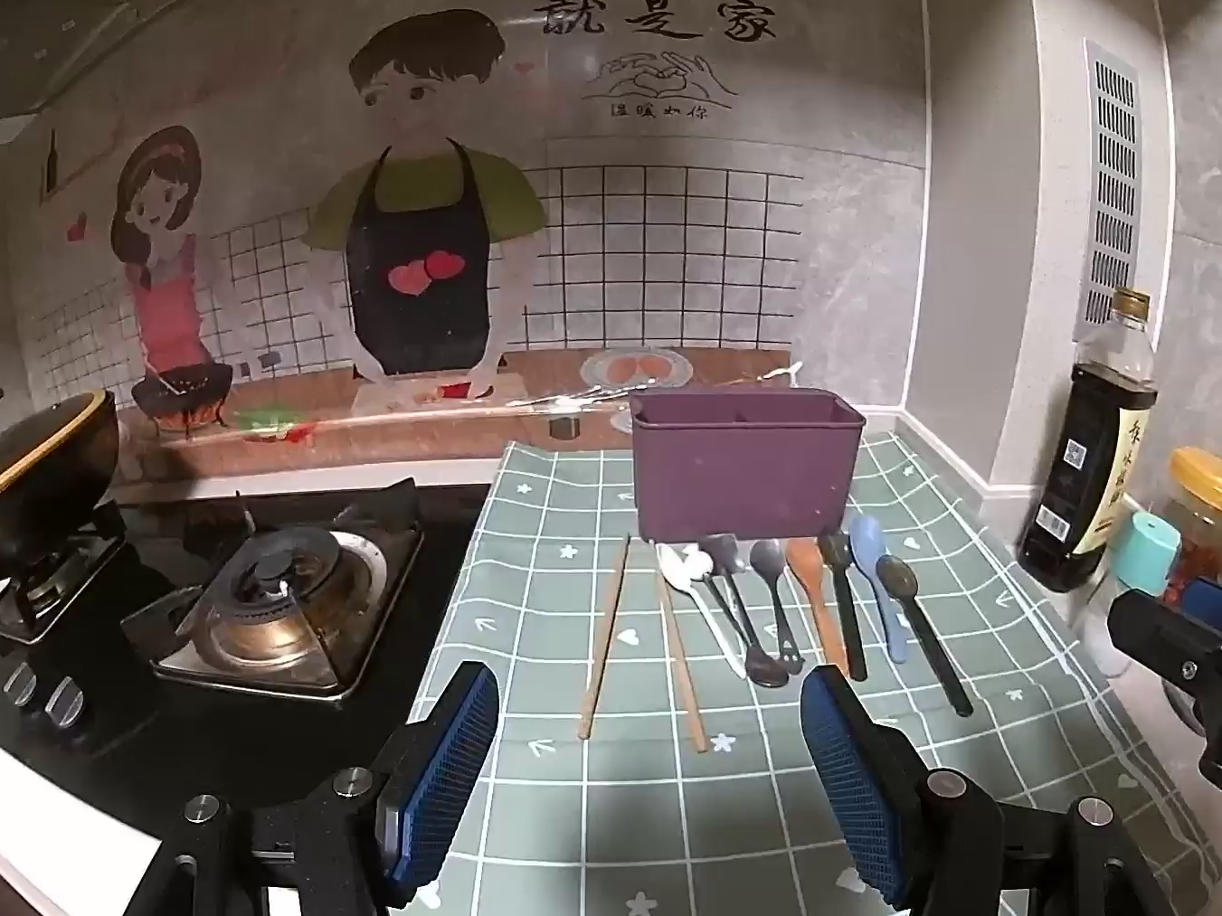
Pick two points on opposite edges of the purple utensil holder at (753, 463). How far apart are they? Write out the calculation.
Real span ~ 13.5 cm
Edges: (747, 386), (752, 538)
Span in pixels = sqrt((752 - 747)**2 + (538 - 386)**2) = 152 px
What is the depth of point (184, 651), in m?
0.307
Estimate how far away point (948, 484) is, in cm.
49.0
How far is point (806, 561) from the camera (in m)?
0.429
